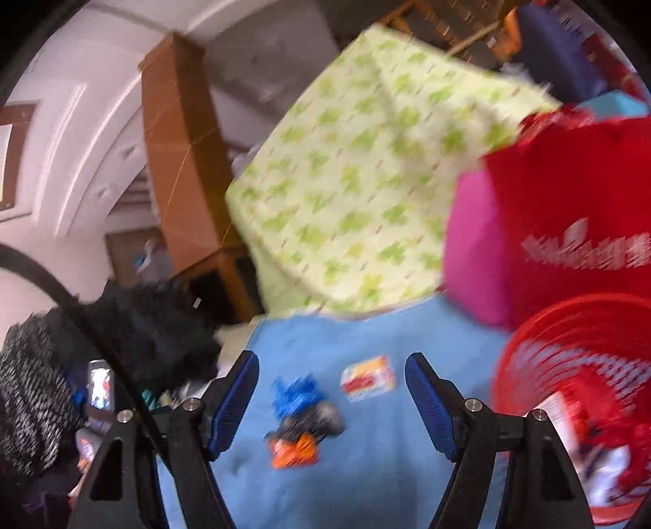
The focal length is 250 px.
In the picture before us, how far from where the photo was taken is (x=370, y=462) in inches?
10.46

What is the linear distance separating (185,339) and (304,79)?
3571mm

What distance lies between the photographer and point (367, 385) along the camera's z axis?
40.2 cm

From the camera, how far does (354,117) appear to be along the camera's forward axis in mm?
997

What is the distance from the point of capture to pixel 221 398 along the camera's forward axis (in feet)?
0.268

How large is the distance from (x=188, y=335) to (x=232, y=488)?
62.0 cm

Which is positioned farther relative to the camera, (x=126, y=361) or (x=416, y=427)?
(x=126, y=361)

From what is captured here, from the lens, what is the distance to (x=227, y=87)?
208.8 cm

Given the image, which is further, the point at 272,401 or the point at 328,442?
the point at 272,401

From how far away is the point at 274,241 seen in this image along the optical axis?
114.3 cm

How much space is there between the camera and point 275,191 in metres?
1.177

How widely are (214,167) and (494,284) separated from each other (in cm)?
142.7

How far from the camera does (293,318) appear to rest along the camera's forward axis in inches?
33.09

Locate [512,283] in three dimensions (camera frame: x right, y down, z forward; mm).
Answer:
(316, -6, 348)

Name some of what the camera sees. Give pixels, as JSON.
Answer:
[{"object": "red bag", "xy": [578, 219]}]

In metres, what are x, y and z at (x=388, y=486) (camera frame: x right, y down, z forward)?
(0.068, 0.234, 0.216)

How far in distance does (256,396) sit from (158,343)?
36.5 cm

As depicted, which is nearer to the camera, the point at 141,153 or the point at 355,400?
the point at 355,400
